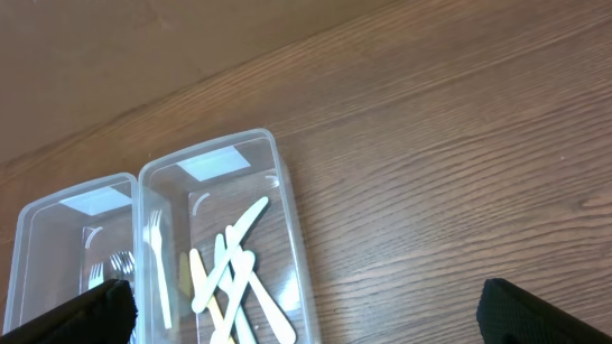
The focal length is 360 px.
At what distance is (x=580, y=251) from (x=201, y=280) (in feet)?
1.480

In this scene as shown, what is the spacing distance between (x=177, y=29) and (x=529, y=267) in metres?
0.538

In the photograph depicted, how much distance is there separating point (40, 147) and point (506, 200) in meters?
0.773

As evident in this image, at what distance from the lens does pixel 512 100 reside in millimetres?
469

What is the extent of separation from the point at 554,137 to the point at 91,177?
0.692 metres

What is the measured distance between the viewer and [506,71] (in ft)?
1.590

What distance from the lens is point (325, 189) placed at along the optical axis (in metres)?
0.496

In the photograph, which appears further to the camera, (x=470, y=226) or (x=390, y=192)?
(x=390, y=192)

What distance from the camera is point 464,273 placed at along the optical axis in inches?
16.47

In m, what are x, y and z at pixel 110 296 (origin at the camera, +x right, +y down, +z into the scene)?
(-0.046, 0.029, 0.085)

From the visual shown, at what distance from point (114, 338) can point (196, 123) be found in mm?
536

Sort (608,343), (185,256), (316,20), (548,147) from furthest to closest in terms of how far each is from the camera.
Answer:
(316,20), (185,256), (548,147), (608,343)

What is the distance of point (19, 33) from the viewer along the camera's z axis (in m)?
0.444

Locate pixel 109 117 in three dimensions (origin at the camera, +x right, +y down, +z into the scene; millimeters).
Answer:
(-353, -99, 643)

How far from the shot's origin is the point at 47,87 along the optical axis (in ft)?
1.775

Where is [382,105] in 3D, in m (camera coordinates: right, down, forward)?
(0.109, -0.094, 0.516)

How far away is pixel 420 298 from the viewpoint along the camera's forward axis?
0.421 m

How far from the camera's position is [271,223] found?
0.499m

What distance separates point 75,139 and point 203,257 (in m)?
0.361

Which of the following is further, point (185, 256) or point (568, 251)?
point (185, 256)

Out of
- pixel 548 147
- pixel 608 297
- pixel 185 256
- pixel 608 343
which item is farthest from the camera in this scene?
pixel 185 256

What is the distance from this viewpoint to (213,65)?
0.596m
